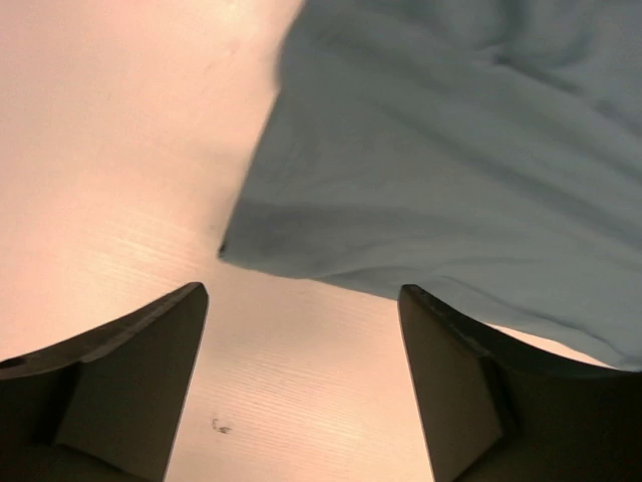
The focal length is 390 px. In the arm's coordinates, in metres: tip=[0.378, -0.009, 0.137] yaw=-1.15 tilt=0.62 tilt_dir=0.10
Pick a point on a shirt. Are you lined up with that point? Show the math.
Shirt: pixel (451, 151)
Where the gripper would land if lowered straight down: (270, 220)
Error right in the picture ≈ 0.125 m
Error up in the picture ≈ 0.045 m
Picture right, in the arm's axes = (cos(yaw), sin(yaw)) = (cos(-1.15), sin(-1.15)) = (0.408, -0.913)
Picture up, in the arm's axes = (-sin(yaw), cos(yaw)) = (0.913, 0.408)
Move = error right × picture right + error up × picture up = 0.125 × (0.408, -0.913) + 0.045 × (0.913, 0.408) = (0.092, -0.096) m
Target = tip + move = (0.378, -0.009) + (0.092, -0.096) = (0.470, -0.105) m
Distance to move = √(0.092² + (-0.096)²) = 0.133 m
Lined up (within 0.02 m)? 0.133 ≥ 0.02, so no
